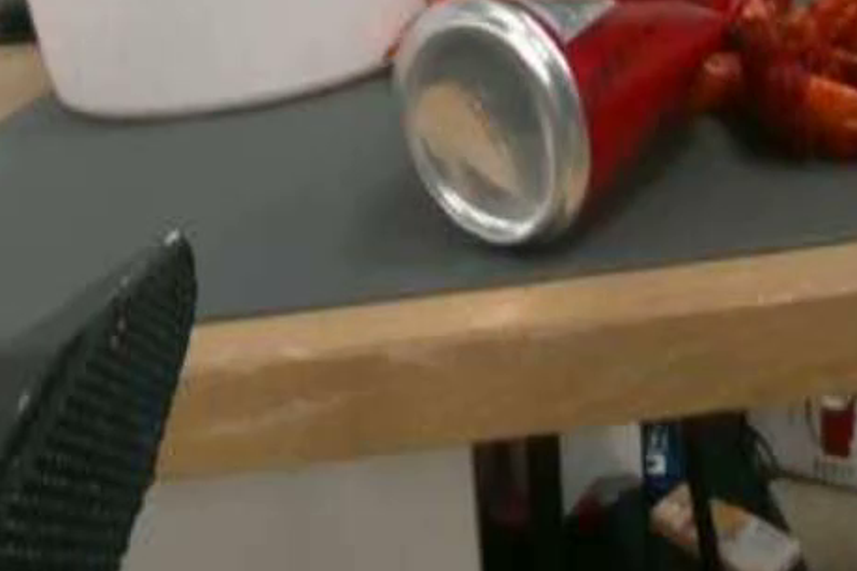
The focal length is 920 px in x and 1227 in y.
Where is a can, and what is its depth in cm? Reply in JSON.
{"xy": [534, 92], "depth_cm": 21.9}
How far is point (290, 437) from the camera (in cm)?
21.5
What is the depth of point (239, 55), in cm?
39.4
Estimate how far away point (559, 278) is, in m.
0.230
